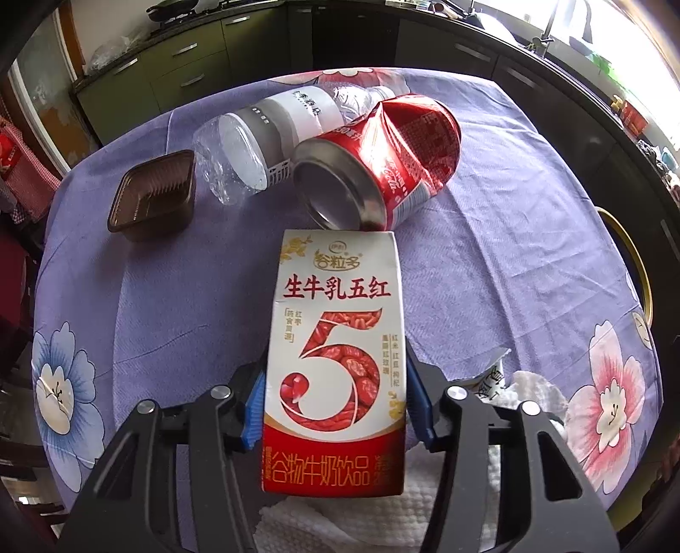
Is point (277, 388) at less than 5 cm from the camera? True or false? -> false
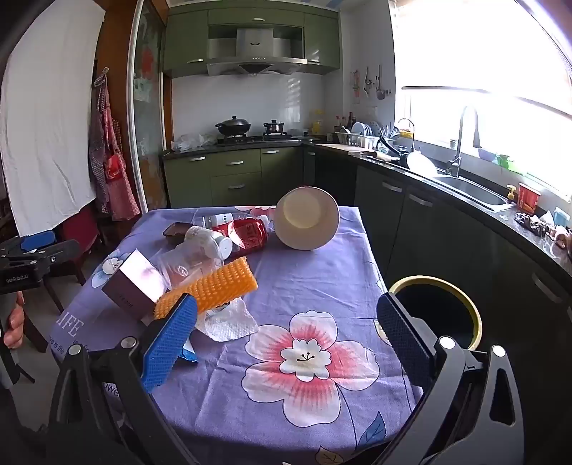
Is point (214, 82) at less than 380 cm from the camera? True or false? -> true
